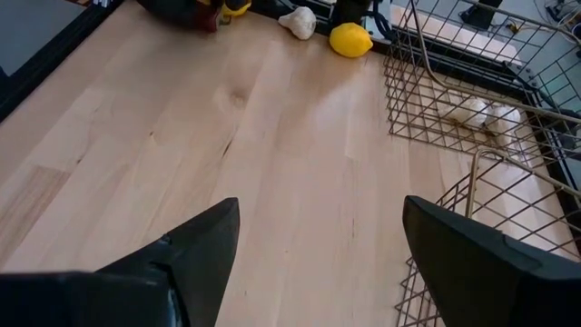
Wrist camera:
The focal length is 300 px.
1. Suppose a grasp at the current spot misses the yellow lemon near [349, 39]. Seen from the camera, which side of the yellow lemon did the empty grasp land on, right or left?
left
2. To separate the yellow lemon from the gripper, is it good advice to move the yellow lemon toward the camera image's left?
no
